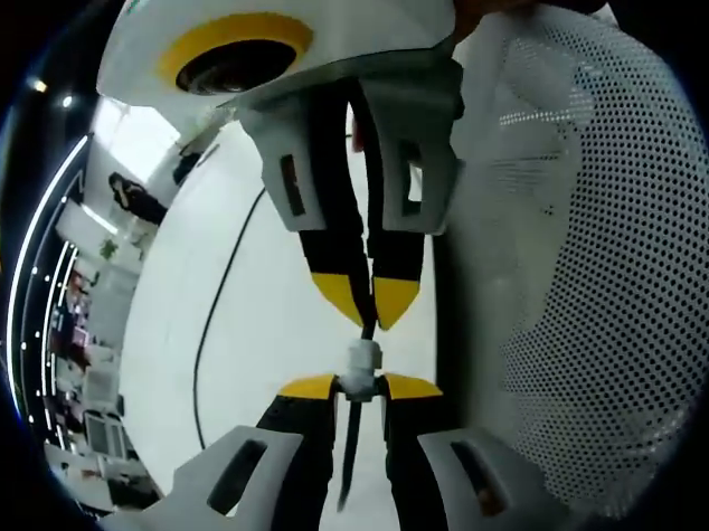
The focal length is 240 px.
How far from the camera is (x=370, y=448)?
0.17 m

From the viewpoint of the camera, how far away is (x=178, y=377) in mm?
334

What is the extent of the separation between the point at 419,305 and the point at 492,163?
213 mm

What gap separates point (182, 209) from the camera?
0.73 metres

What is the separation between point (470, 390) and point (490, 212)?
0.613ft

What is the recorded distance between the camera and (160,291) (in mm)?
525

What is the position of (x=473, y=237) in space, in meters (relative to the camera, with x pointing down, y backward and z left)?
(-0.030, -0.228, -0.126)

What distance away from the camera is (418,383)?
0.292 ft

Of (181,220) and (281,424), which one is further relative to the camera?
(181,220)

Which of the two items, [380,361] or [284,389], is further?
[380,361]

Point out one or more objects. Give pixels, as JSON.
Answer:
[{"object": "small white cable gland", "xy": [361, 364]}]

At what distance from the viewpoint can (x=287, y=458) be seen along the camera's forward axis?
4.8 cm

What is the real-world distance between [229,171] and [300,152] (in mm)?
710

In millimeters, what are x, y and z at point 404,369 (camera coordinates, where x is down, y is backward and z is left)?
(96, -200, -46)

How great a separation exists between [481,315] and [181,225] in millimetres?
863

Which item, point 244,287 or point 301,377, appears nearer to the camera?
point 301,377

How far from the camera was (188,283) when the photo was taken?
1.462 feet

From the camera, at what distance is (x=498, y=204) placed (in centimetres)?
22.9
